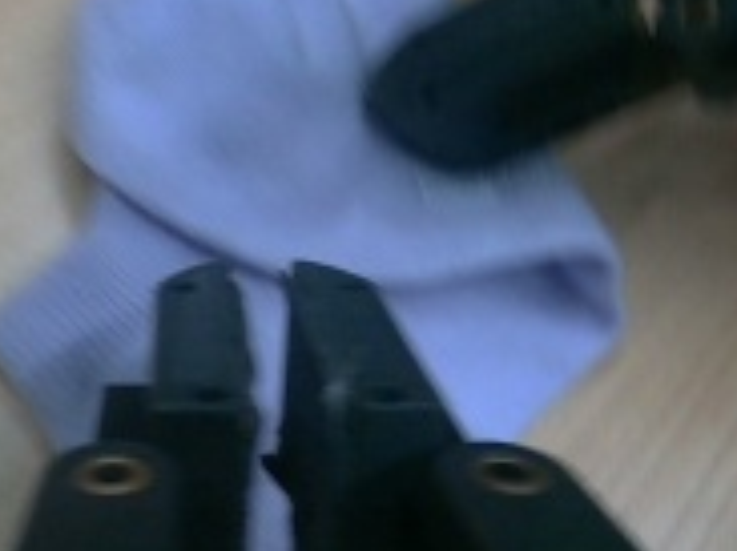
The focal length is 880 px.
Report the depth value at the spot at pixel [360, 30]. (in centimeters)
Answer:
Estimated at 15 centimeters.
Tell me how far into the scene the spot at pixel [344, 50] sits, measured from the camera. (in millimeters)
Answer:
Close to 143 millimeters.
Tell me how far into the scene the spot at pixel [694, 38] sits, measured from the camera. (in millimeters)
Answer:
Close to 128 millimeters.
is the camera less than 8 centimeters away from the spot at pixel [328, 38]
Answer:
no
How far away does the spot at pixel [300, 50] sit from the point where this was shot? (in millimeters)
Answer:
Depth: 136 millimeters.
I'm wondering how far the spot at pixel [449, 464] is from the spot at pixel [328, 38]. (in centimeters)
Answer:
That's roughly 9 centimeters.
